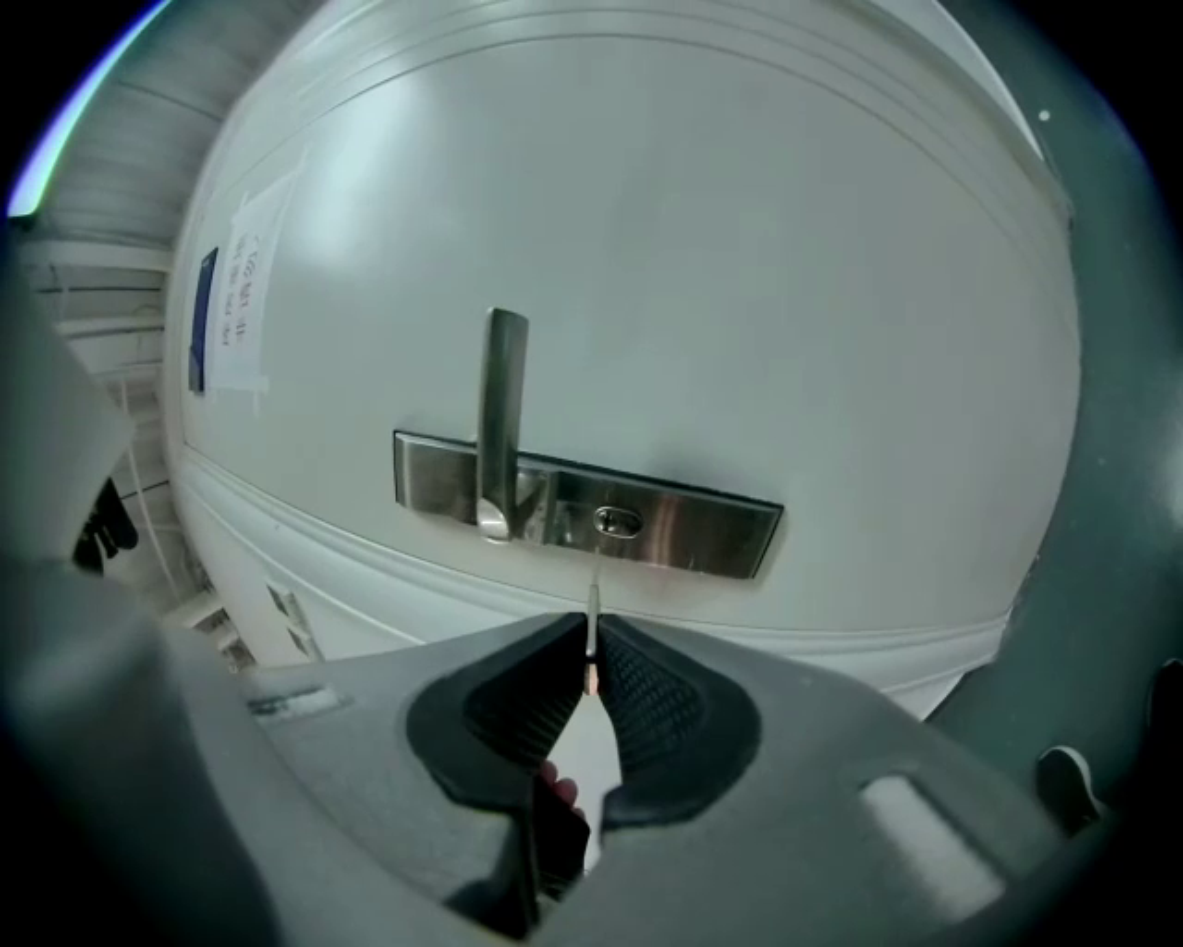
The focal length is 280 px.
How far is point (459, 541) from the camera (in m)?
0.229
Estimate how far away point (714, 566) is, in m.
0.202
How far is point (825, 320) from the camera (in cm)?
14.7
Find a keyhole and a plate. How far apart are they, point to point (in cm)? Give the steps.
Keyhole: at (616, 522), depth ≈ 19.7 cm
Plate: at (712, 535), depth ≈ 19.3 cm
Gap in the image plane ≈ 7.1 cm
Depth gap = 19.7 − 19.3 = 0.4 cm
Total distance = √(gap in the image plane² + depth gap²) = √(7.1² + 0.4²) = 7.1 cm
